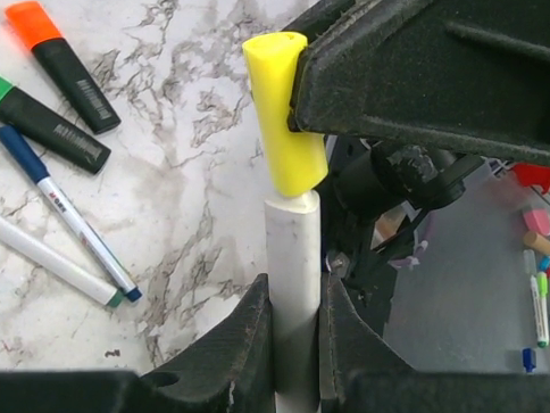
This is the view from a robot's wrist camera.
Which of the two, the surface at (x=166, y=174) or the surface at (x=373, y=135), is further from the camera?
the surface at (x=166, y=174)
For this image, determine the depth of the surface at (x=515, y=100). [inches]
4.4 inches
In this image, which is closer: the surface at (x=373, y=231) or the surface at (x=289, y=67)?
the surface at (x=289, y=67)
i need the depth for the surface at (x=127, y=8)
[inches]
17.9 inches
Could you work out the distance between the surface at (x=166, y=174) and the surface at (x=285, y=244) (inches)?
12.4 inches
